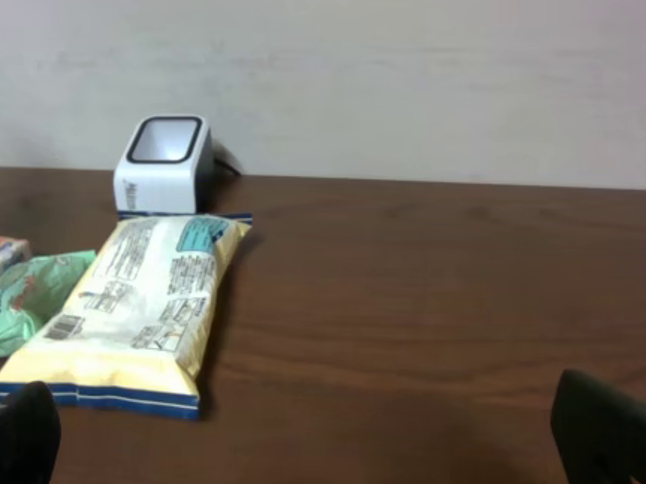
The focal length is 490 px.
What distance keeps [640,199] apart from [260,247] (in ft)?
1.380

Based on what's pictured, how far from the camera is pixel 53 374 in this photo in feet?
0.935

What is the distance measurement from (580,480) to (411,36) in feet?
1.648

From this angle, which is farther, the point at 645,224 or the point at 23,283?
the point at 645,224

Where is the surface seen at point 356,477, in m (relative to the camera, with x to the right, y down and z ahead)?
(0.018, 0.127, 0.261)

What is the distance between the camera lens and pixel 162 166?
48.6 centimetres

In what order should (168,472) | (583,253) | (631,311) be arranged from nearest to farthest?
(168,472), (631,311), (583,253)

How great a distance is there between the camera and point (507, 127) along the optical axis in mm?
552

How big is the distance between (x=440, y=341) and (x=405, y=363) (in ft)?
0.114

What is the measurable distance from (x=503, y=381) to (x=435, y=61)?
13.82 inches

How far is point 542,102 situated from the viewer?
53.4 centimetres

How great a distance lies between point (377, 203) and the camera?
1.794 ft

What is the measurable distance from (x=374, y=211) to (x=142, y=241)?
0.246 m

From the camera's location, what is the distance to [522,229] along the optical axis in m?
0.492

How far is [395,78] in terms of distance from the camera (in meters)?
0.540

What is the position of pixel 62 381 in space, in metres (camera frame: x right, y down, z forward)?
(-0.159, 0.085, 0.285)

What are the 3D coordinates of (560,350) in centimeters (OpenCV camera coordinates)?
(16.4, 7.5, 34.4)

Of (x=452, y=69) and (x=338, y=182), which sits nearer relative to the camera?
(x=452, y=69)

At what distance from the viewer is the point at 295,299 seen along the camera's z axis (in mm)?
397

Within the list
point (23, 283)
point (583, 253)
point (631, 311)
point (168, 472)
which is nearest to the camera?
point (168, 472)

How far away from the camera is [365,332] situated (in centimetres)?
36.2

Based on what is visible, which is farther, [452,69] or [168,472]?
[452,69]

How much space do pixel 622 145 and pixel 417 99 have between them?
22.9cm
